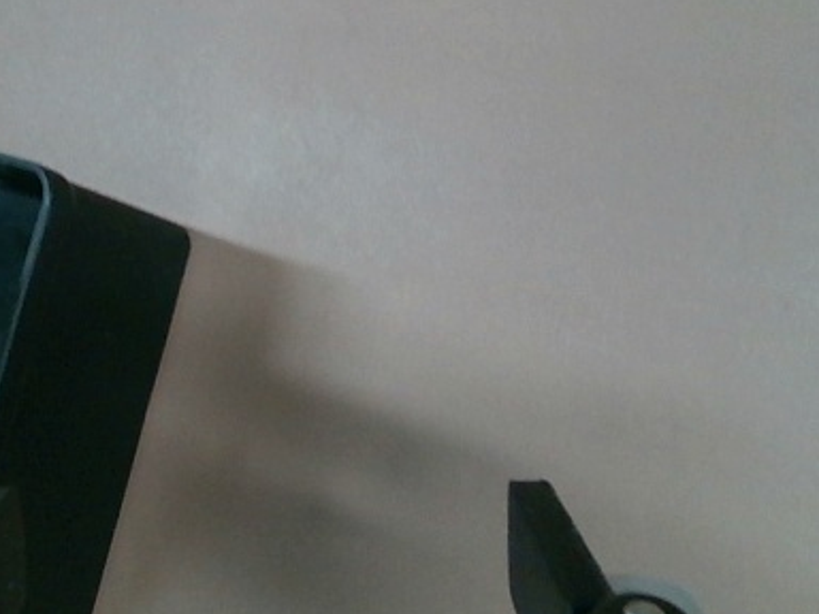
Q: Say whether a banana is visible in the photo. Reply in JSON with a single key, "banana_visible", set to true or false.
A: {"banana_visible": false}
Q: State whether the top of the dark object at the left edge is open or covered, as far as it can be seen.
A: Open, with a raised rim
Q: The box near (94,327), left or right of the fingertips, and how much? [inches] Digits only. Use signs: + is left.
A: 3.1
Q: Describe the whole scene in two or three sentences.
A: A plain, pale surface fills most of the view, with soft shadows falling across its lower left part. A dark, box-like object with a raised rim is cut off by the left edge. At the bottom, towards the right, a dark tapered piece pokes into view beside a rounded part, probably belonging to the gripper.
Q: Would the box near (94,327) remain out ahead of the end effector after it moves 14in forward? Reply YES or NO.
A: NO
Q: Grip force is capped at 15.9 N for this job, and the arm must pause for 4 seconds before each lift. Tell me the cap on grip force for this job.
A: The grip force is capped at 15.9 N.
